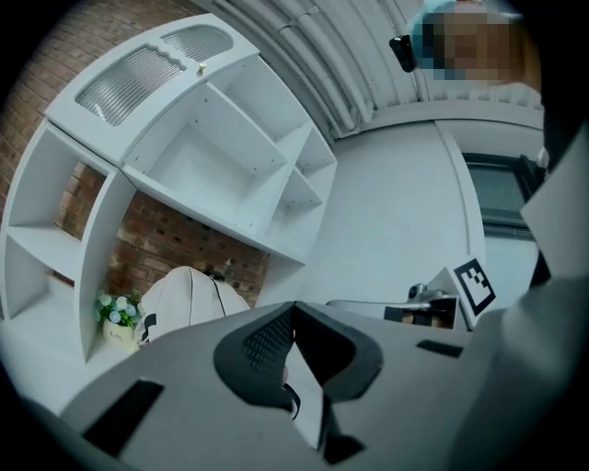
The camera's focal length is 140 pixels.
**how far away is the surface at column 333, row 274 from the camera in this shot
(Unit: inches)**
About 33.2 in from the camera.

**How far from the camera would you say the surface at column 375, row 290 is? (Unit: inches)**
25.9 in, roughly.

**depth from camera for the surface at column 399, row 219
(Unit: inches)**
28.4 in or so.

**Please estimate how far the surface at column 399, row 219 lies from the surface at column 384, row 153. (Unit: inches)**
Around 26.2 in.

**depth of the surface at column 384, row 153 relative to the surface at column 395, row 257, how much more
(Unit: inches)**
11.9 in, approximately.

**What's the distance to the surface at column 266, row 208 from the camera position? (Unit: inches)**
I'd say 18.0 in.

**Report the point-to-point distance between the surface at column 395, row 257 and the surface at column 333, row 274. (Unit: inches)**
I'd say 14.9 in.

